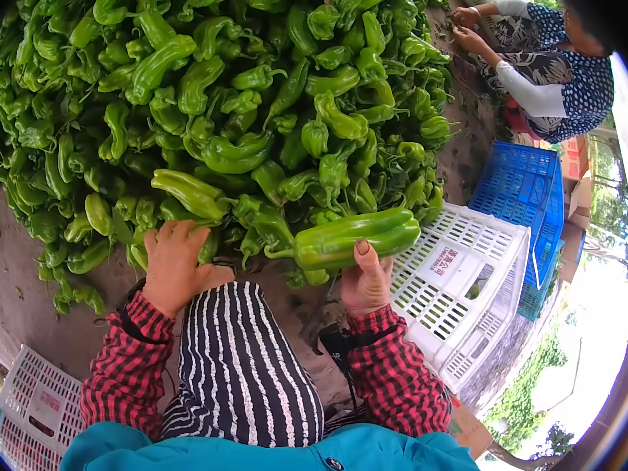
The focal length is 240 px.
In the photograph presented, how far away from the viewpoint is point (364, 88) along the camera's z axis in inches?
17.20

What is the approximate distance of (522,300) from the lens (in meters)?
1.132

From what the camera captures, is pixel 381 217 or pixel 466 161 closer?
pixel 381 217

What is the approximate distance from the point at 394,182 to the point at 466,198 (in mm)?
474

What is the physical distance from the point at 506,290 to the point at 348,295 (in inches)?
29.50

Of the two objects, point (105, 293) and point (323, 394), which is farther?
point (323, 394)

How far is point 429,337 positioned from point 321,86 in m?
0.519

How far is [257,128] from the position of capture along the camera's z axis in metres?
0.377

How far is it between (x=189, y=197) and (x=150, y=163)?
155mm

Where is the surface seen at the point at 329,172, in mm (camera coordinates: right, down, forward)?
(24, -98, 364)

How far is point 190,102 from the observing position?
271 mm

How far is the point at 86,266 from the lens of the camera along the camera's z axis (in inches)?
13.54

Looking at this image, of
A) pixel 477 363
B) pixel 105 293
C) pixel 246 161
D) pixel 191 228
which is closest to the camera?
pixel 191 228

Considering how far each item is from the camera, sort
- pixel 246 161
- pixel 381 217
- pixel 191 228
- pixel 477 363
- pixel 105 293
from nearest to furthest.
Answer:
pixel 381 217
pixel 191 228
pixel 246 161
pixel 105 293
pixel 477 363

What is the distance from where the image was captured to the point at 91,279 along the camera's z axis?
395 mm

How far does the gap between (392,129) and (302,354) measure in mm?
699

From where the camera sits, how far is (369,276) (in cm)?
26.6

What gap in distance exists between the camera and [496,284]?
401 millimetres

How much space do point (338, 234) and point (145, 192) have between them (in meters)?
0.367

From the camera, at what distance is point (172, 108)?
0.279 metres

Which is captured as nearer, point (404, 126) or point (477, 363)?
point (404, 126)

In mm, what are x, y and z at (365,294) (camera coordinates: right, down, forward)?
(62, 70, 278)

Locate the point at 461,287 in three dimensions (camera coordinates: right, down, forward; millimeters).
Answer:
(337, 116, 464)
